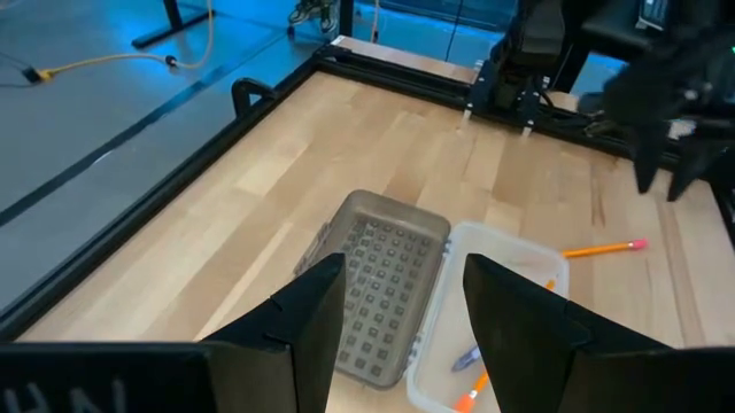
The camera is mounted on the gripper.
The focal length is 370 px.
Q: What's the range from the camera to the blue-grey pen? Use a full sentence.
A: The camera sees the blue-grey pen at a depth of 15 inches.
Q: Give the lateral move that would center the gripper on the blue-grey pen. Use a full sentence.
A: Laterally, the blue-grey pen lies away from the gripper tips by 4 inches to the right.
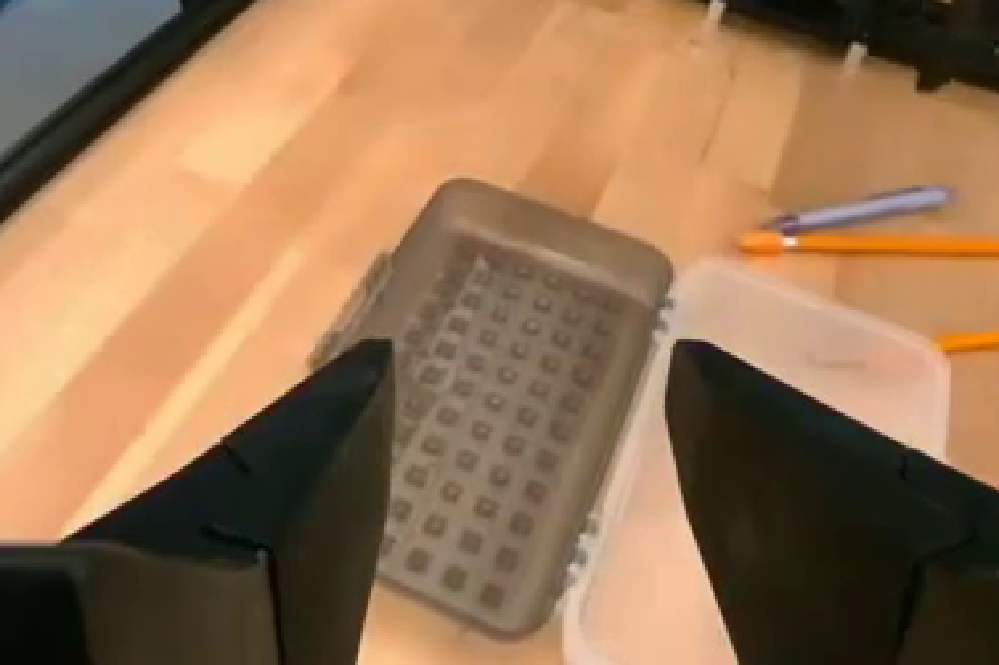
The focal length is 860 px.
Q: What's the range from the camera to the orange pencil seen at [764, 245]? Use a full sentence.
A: The camera sees the orange pencil seen at [764, 245] at a depth of 20 inches.
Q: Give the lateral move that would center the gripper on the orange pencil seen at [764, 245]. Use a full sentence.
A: Laterally, the orange pencil seen at [764, 245] lies away from the gripper tips by 7 inches to the right.
